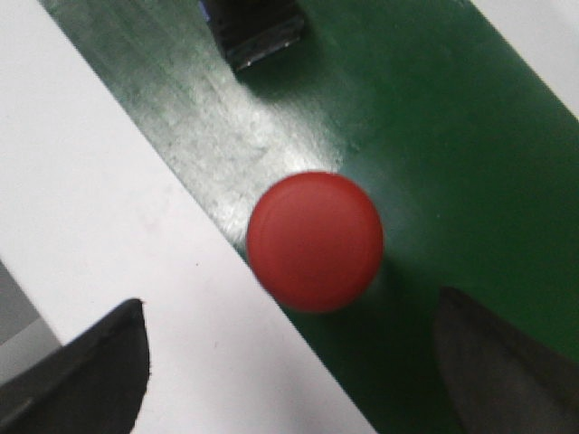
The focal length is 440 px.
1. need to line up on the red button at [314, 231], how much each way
0.3cm right, then 3.4cm up
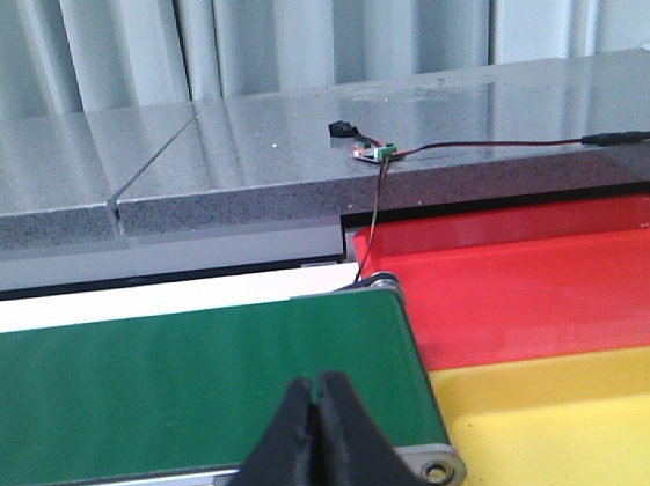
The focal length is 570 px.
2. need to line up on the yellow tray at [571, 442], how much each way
15.0cm right, then 14.8cm down
